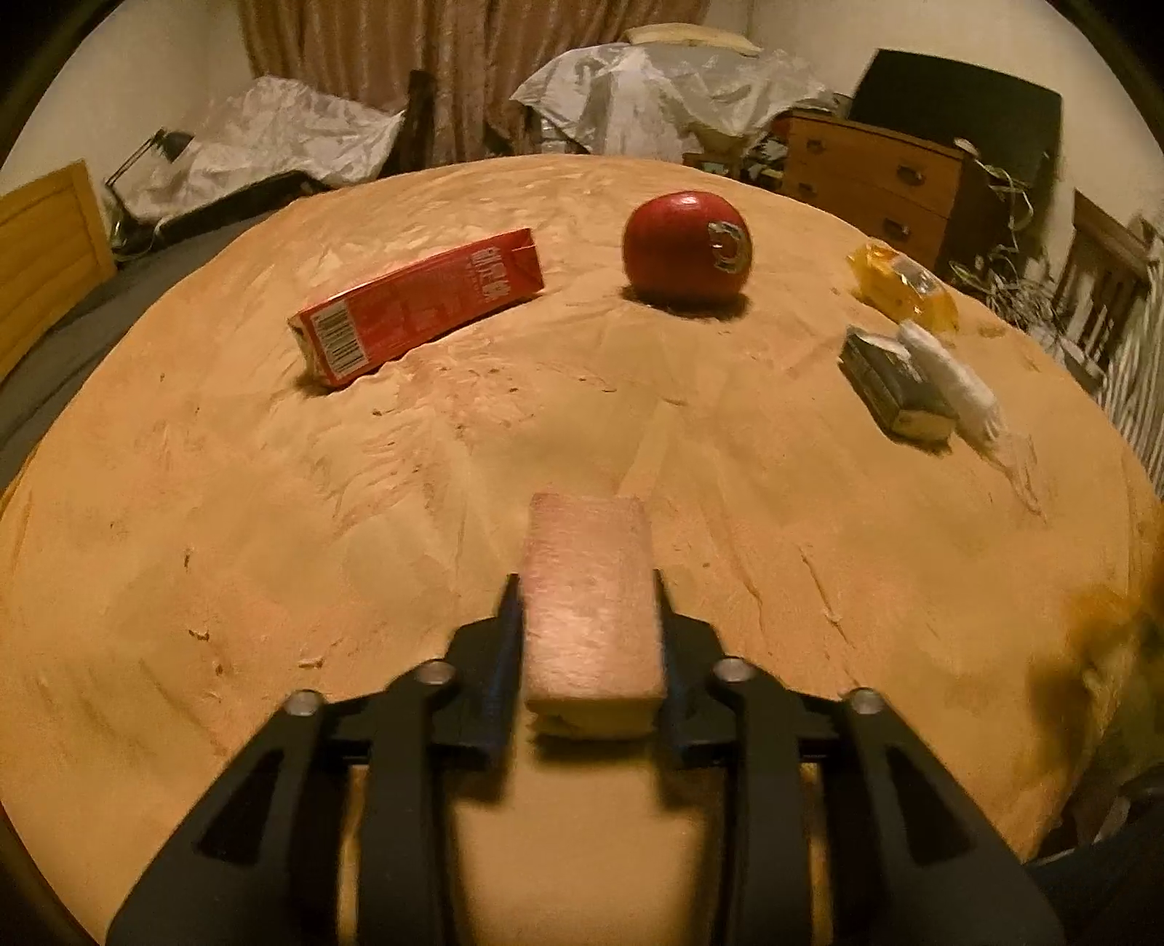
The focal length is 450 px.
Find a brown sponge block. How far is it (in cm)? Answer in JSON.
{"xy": [591, 661], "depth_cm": 8.5}
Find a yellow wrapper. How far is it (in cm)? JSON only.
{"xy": [895, 284], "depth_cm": 25.9}
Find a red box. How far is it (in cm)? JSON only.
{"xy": [365, 327], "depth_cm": 17.9}
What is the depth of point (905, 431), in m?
0.171
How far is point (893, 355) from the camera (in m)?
0.186
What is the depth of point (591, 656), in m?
0.086
